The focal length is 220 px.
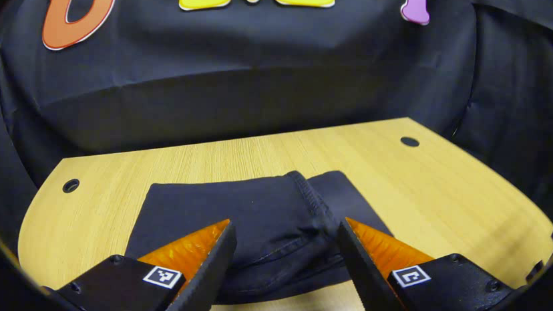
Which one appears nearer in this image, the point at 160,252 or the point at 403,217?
the point at 160,252

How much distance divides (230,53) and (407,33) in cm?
49.4

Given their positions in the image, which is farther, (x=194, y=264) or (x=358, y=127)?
(x=358, y=127)

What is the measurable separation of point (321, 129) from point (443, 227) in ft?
1.342

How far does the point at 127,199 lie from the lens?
292 mm

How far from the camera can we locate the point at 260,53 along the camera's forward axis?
412mm

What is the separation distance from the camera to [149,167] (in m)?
0.375

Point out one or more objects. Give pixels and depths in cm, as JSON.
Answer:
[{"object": "wooden table", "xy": [452, 188], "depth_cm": 36.3}]

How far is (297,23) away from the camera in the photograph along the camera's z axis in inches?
15.14

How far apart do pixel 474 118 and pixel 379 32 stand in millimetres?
749

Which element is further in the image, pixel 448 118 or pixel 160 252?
pixel 448 118

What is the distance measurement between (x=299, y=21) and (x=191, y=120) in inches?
13.99

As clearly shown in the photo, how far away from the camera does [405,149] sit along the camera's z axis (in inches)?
19.55

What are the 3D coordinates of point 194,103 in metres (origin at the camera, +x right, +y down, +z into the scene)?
(-0.189, -0.130, 0.446)

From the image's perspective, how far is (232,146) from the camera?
18.57 inches

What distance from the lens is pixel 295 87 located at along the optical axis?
478 millimetres

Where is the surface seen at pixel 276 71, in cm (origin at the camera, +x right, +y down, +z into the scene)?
(-0.3, -21.3, 44.4)

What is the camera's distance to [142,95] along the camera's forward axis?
0.400 meters
